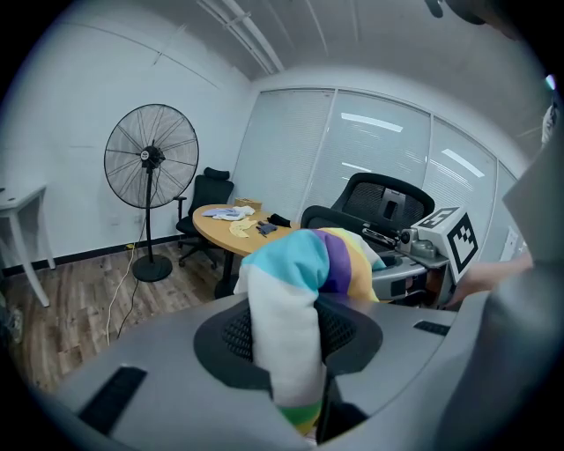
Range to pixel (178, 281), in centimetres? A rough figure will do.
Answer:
98 cm.
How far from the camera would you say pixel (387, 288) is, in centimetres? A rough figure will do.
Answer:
11 cm.
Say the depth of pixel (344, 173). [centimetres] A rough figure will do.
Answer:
118 cm.
